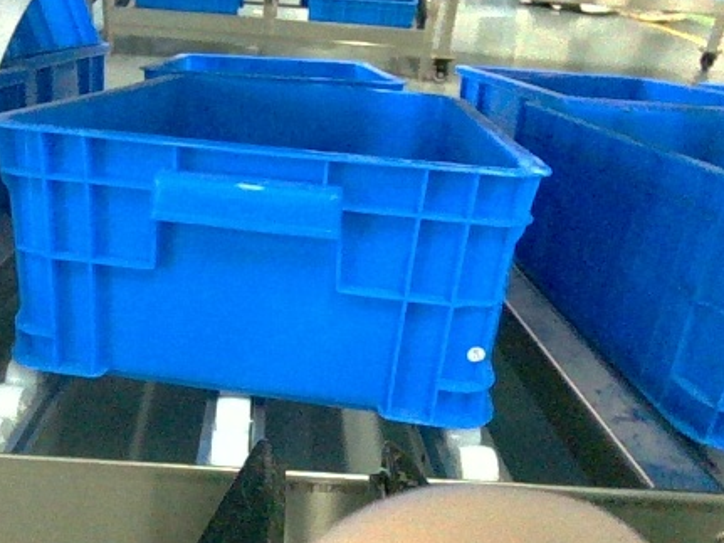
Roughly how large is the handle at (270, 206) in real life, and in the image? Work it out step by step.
True size ≈ 10.2 cm
Endpoints: (153, 194), (340, 214)
Apparent size = √((340 - 153)² + (214 - 194)²) = 188 px
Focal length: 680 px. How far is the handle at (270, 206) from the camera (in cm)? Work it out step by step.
Distance from the camera = focal length · true size / apparent size = 680 · 10.2 / 188 = 36.9 cm
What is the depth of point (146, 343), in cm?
42.8
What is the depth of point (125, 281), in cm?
41.2
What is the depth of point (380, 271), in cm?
38.3
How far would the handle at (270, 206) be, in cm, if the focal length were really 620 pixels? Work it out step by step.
Distance from the camera = focal length · true size / apparent size = 620 · 10.2 / 188 = 33.6 cm
